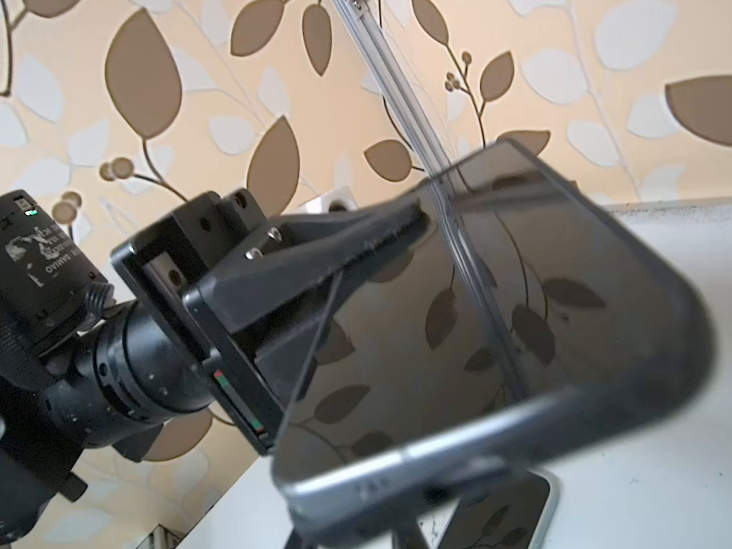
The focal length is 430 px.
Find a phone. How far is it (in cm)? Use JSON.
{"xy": [524, 339], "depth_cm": 6.8}
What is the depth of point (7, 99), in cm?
52.3
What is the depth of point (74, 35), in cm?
54.7
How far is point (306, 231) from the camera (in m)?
0.184
